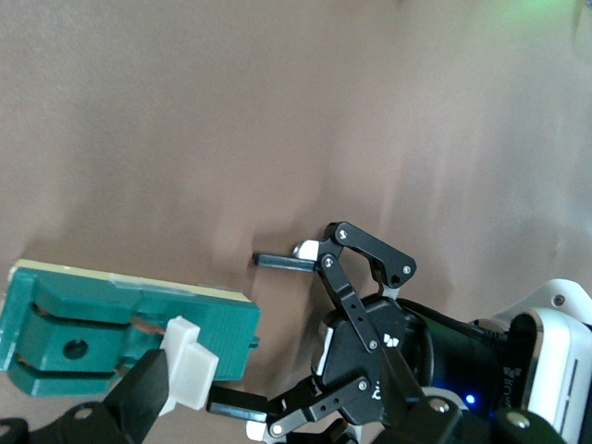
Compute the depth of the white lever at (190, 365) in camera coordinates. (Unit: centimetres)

14.8 centimeters

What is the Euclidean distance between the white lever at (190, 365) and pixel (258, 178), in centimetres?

11.9 centimeters

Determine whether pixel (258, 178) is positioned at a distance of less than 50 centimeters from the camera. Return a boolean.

true

